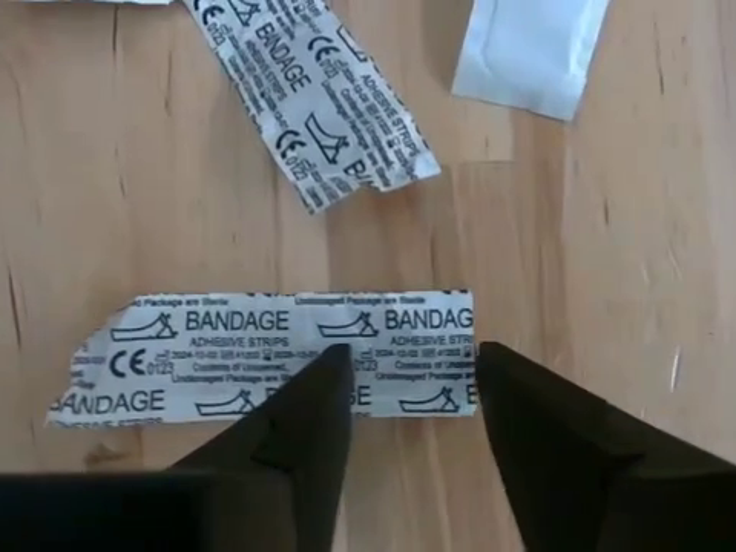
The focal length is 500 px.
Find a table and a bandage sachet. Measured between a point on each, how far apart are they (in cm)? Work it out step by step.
Table: pixel (641, 276), depth ~ 10.1 cm
Bandage sachet: pixel (266, 373), depth ~ 9.7 cm
Difference across the image ~ 7.8 cm
Depth difference = 10.1 - 9.7 = 0.4 cm
Total distance = sqrt(difference across the image**2 + depth difference**2) = sqrt(7.8**2 + 0.4**2) = 7.8 cm
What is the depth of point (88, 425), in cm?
8.9
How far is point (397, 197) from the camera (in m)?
0.100
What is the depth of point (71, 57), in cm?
9.7
